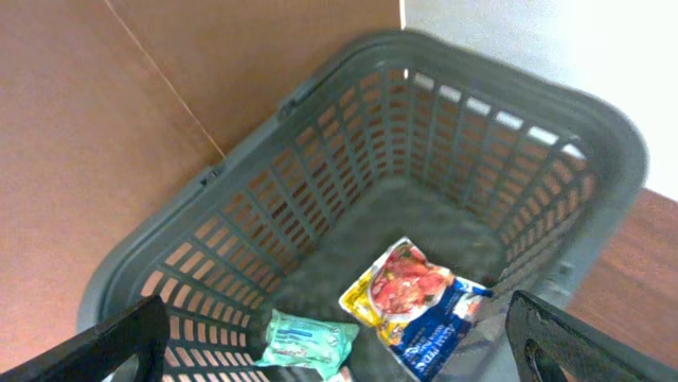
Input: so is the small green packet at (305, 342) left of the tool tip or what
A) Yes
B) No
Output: A
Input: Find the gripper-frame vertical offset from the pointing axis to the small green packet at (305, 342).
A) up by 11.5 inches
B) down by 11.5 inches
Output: B
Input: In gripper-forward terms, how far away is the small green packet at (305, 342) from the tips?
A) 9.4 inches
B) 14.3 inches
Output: A
